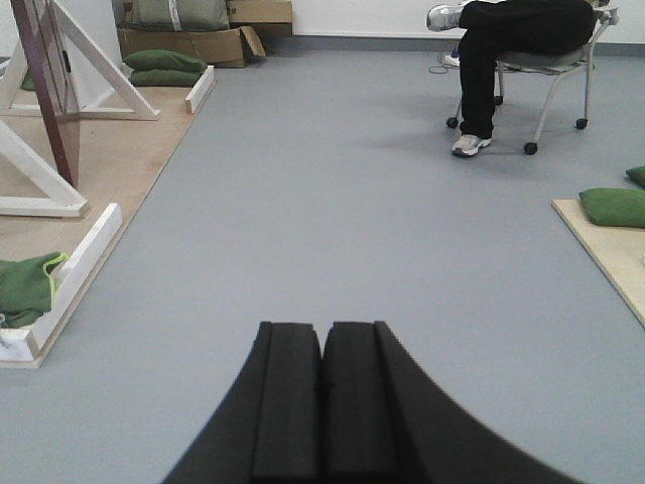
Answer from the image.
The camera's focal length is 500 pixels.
Operator: Work out which of the spot at pixel (113,357) and the spot at pixel (379,108) is closer to the camera.
Robot: The spot at pixel (113,357).
Operator: Estimate the distance between the camera and the spot at pixel (323,101).
Robot: 2.97 m.
Operator: Which has more distance from the camera: the spot at pixel (557,136) or the spot at pixel (487,400)?
Robot: The spot at pixel (557,136).
Operator: Is the spot at pixel (483,308) farther from the camera than the spot at pixel (496,44), or is it the other way around?
Robot: The spot at pixel (496,44).
Operator: Determine the distance from the spot at pixel (379,108) to the spot at pixel (487,400).
Robot: 2.02 m.
